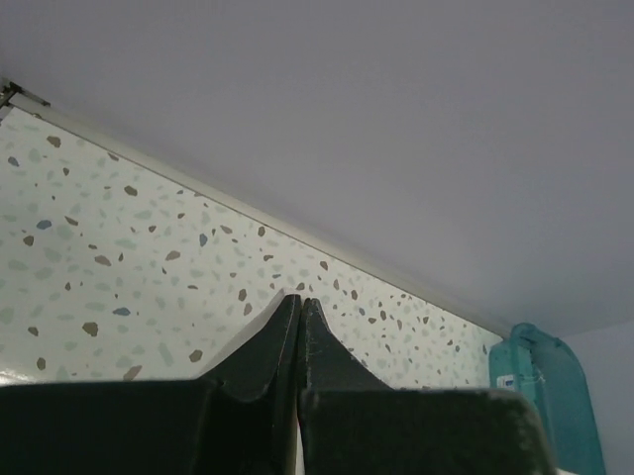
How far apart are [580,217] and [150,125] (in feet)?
2.154

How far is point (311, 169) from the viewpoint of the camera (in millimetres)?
586

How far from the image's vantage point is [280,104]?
0.495 metres

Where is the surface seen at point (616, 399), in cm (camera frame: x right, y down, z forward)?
(60.4, 32.7, 78.7)

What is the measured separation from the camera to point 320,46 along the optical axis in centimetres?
42.5

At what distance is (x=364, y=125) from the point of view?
50.3cm

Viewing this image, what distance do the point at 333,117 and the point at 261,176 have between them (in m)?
0.171

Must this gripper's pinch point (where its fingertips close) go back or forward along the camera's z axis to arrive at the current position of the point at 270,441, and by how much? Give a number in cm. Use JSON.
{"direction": "back", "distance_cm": 9.3}

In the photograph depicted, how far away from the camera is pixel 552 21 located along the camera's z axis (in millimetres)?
368

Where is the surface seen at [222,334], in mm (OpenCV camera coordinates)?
(-142, 133, 543)

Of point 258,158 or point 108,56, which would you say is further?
point 258,158

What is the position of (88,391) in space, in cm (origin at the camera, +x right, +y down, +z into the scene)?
(-2.0, 1.3, 3.3)

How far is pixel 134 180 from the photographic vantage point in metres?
0.564

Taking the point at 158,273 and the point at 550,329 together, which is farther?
the point at 550,329

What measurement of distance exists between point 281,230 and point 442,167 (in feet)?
0.938

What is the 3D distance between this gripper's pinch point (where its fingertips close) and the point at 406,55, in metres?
0.366

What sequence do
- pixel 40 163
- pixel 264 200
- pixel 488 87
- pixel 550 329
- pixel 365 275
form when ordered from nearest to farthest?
pixel 488 87, pixel 40 163, pixel 264 200, pixel 365 275, pixel 550 329

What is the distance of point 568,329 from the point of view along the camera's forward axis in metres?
0.884

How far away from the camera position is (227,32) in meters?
0.427

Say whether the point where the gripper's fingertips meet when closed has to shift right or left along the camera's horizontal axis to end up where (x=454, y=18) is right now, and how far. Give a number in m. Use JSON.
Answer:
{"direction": "right", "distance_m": 0.138}

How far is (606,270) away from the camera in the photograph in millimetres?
679

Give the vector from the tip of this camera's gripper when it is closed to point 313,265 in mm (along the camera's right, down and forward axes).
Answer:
(-9, 19, 531)

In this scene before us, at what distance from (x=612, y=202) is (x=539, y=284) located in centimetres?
24.6

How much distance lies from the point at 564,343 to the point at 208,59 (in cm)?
91.5

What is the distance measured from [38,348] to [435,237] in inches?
23.02

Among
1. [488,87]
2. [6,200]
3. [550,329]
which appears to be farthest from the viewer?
[550,329]
